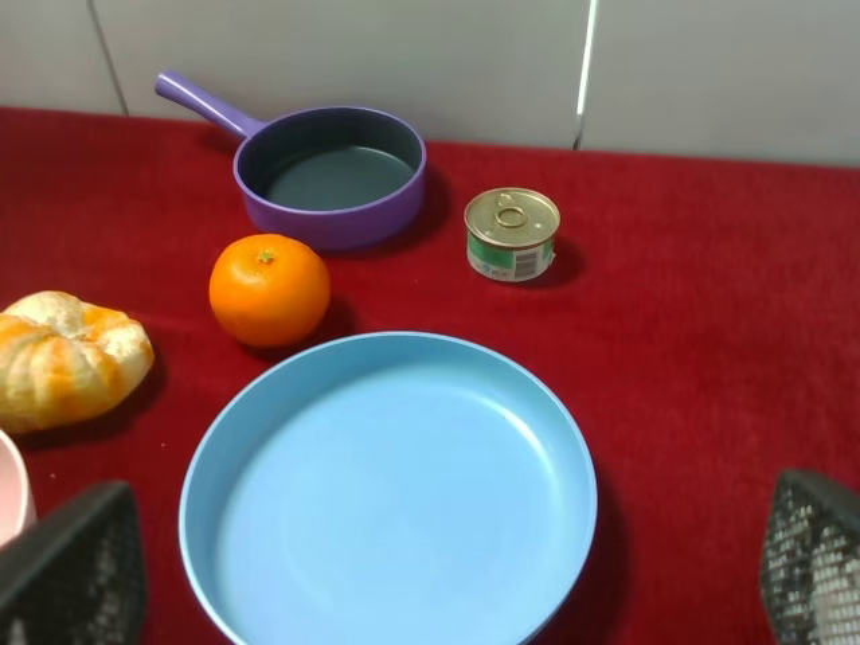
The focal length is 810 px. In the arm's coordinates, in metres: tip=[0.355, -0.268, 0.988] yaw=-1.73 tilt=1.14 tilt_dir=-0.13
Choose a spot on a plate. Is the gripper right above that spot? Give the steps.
Plate: pixel (405, 499)
Spot straight below the gripper: below the image
Gap right in the image: about -0.033 m
Gap up in the image: about 0.155 m
Image right, in the arm's axes = (cos(yaw), sin(yaw)) = (cos(-1.73), sin(-1.73)) = (-0.159, -0.987)
Image up, in the arm's axes = (-sin(yaw), cos(yaw)) = (0.987, -0.159)
Move = gap right * image right + gap up * image up = -0.033 * (-0.159, -0.987) + 0.155 * (0.987, -0.159) = (0.158, 0.008) m
Goal = tip + move = (0.355, -0.268) + (0.158, 0.008) = (0.513, -0.260) m
Length of the move = sqrt(0.158^2 + 0.008^2) = 0.158 m
Lined up (within 0.02 m)? 0.158 >= 0.02, so no
